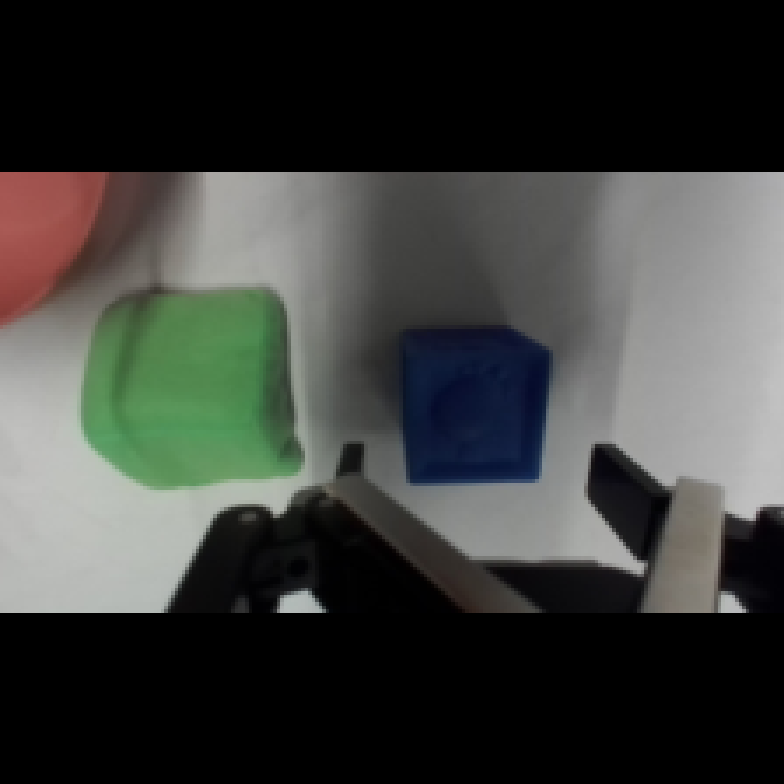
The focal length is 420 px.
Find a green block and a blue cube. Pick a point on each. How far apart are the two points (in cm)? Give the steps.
Green block: pixel (190, 386), depth: about 16.9 cm
Blue cube: pixel (474, 404), depth: about 15.9 cm
Difference in the image plane: about 11.2 cm
Depth difference = 16.9 - 15.9 = 1.0 cm
Distance = sqrt(difference in the image plane^2 + depth difference^2) = sqrt(11.2^2 + 1.0^2) = 11.2 cm
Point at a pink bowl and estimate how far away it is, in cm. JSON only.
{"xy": [43, 236], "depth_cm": 18.8}
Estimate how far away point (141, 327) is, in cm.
17.8
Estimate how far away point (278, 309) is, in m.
0.192
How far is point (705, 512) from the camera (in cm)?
10.0
